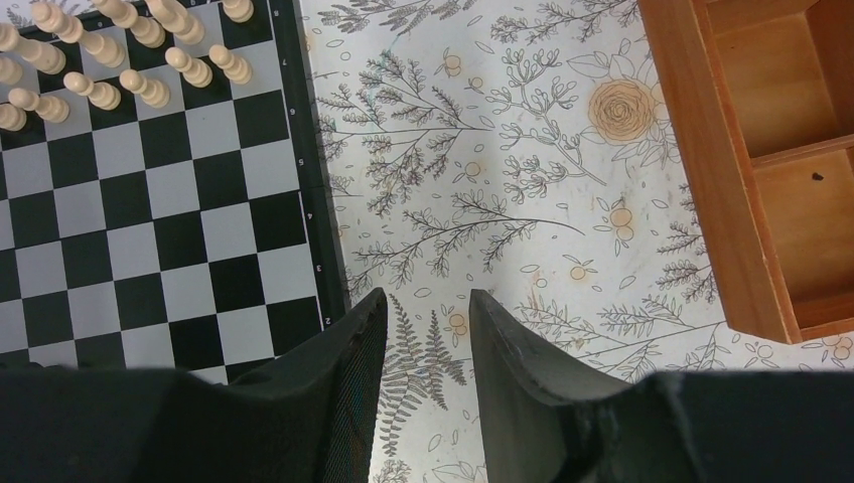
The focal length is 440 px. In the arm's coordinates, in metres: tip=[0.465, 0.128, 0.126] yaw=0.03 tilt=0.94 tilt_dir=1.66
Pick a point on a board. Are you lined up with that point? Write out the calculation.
Board: pixel (170, 264)
Spot straight below the gripper: (448, 288)
Offset right in the image ≈ -0.170 m
Offset up in the image ≈ 0.016 m
Image right, in the arm's axes = (cos(yaw), sin(yaw)) = (cos(0.03), sin(0.03)) = (1.000, 0.030)
Image up, in the arm's axes = (-sin(yaw), cos(yaw)) = (-0.030, 1.000)
Move = offset right * image right + offset up * image up = -0.170 * (1.000, 0.030) + 0.016 * (-0.030, 1.000) = (-0.170, 0.011) m
Goal = tip + move = (0.465, 0.128) + (-0.170, 0.011) = (0.295, 0.139) m
Length of the move = sqrt((-0.170)^2 + 0.011^2) = 0.170 m
Lined up (within 0.02 m)? 0.170 >= 0.02, so no
